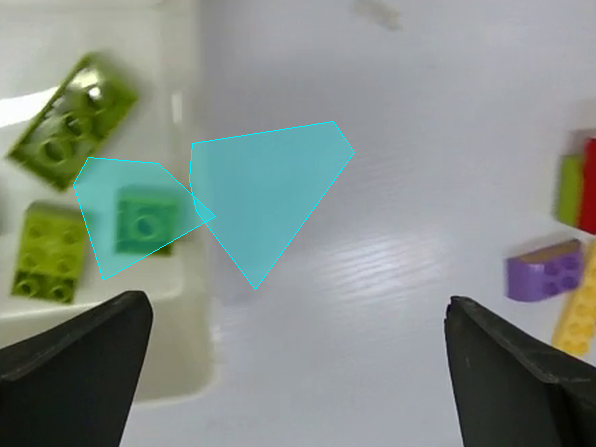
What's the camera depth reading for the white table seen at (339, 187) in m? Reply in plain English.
Depth: 0.335 meters.
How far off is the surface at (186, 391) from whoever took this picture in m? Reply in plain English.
I'd say 0.243 meters.
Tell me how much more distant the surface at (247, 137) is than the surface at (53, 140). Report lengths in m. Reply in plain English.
The surface at (247, 137) is 0.050 meters farther back.
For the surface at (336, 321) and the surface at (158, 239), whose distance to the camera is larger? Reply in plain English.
The surface at (336, 321) is further.
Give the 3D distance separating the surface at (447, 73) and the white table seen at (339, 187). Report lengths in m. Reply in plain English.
About 0.098 meters apart.
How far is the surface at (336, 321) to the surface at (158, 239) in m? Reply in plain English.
About 0.136 meters, straight-line.
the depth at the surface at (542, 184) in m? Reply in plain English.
About 0.377 meters.
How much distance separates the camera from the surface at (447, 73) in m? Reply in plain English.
Somewhere near 0.335 meters.
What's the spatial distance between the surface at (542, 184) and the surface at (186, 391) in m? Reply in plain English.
They're about 0.283 meters apart.
